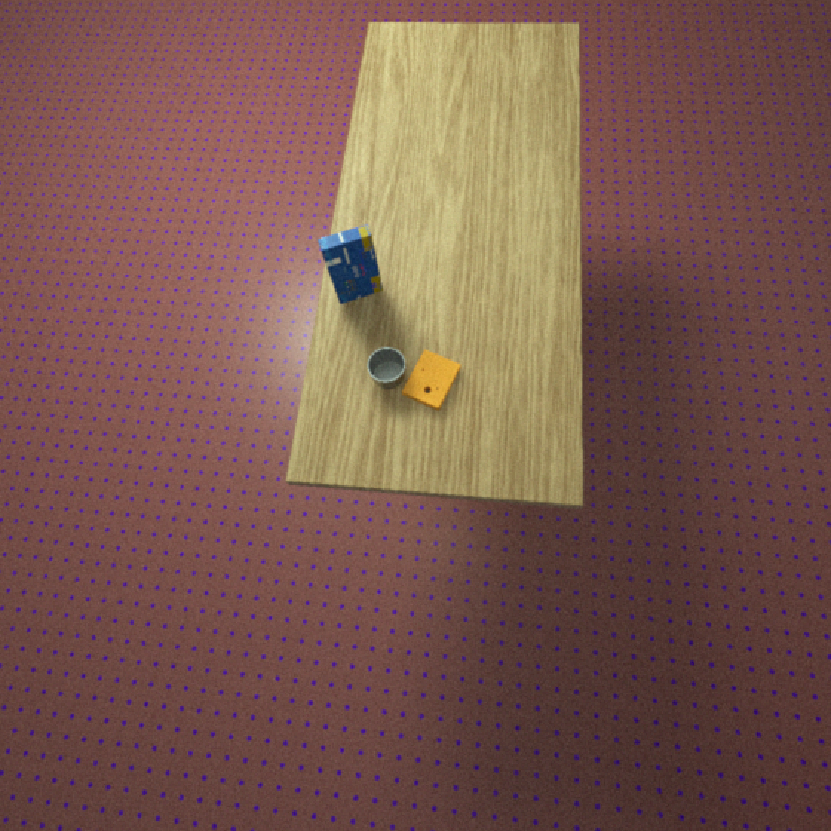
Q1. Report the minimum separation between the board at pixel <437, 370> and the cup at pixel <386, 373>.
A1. 9 mm

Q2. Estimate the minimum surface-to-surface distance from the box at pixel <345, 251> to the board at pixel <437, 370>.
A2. 172 mm

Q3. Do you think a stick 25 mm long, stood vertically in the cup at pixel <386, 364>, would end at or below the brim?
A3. Yes

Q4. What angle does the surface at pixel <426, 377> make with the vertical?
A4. 90 degrees

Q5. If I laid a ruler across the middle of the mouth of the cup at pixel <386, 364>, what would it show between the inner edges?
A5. 68 mm

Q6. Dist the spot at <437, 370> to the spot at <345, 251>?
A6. 280 mm

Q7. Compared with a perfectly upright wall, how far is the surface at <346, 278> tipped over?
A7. 0 degrees

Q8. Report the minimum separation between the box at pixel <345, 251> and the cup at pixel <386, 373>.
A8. 155 mm

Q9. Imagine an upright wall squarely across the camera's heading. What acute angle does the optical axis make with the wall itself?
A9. 20 degrees

